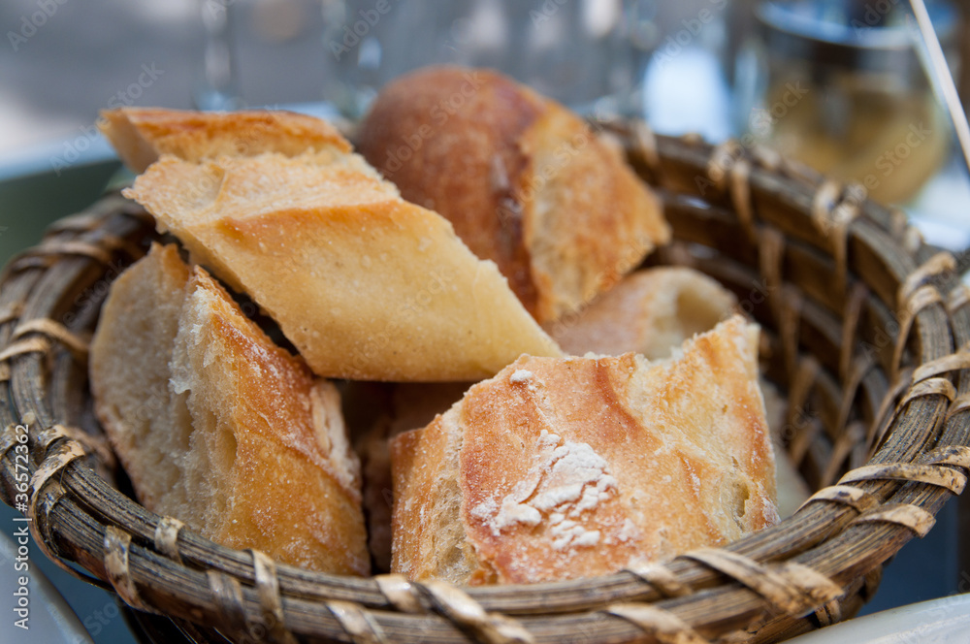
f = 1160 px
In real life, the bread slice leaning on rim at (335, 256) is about 0.105 m long.
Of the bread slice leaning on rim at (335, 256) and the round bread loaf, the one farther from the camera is the round bread loaf.
